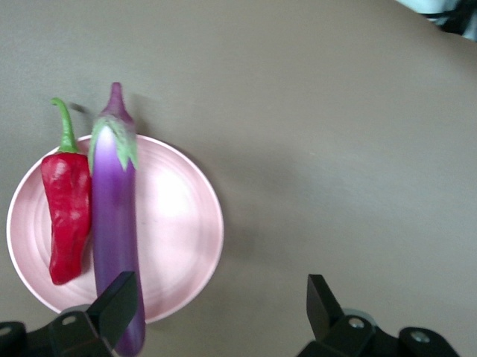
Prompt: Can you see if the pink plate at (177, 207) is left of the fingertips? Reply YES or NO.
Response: YES

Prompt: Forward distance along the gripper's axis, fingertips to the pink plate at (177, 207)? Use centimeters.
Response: The pink plate at (177, 207): 14 cm.

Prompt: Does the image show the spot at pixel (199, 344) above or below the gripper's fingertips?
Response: The spot at pixel (199, 344) appears below the gripper's fingertips in the image.

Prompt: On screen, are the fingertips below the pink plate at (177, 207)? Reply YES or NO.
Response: YES.

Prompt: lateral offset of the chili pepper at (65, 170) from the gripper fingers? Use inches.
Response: That's 5 in left.

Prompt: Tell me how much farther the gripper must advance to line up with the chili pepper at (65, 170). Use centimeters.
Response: About 8 cm.

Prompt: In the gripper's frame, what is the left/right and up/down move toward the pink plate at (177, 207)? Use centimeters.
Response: Go 6 cm left and 2 cm up.

